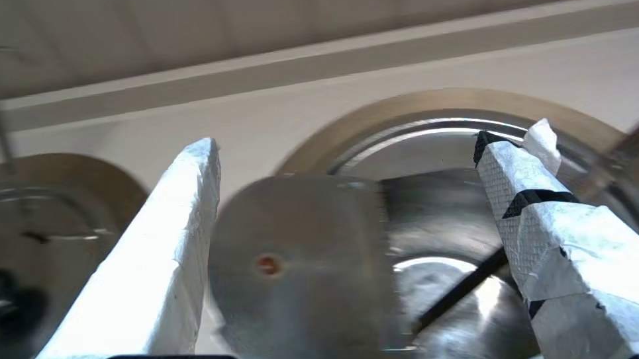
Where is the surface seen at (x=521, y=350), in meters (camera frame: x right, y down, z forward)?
(0.105, 0.089, 0.223)

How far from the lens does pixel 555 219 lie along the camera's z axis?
0.085m

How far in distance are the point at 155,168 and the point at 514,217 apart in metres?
0.290

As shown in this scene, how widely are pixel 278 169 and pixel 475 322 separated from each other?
16.9cm

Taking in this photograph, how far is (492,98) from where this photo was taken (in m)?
0.330

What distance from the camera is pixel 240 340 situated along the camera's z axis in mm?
233

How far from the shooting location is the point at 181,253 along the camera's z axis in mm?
81

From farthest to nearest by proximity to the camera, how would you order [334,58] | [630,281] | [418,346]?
1. [334,58]
2. [418,346]
3. [630,281]

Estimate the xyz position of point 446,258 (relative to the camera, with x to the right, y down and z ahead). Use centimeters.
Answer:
(7.9, 4.9, 26.7)

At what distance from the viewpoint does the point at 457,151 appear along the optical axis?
31.0 cm

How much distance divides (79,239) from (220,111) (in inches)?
5.75

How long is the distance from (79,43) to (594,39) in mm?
428

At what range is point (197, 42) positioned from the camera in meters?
0.356

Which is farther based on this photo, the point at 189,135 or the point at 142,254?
the point at 189,135

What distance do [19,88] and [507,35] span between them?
0.430 metres

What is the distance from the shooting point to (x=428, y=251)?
0.273m

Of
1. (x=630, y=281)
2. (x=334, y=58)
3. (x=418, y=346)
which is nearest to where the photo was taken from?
(x=630, y=281)

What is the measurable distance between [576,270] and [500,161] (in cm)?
3.7

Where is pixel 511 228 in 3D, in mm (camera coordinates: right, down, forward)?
(45, 11, 99)

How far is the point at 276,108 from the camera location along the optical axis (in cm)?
35.9

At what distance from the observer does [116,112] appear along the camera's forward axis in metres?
0.367

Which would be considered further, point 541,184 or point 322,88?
point 322,88

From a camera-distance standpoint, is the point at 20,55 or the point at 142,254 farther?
the point at 20,55
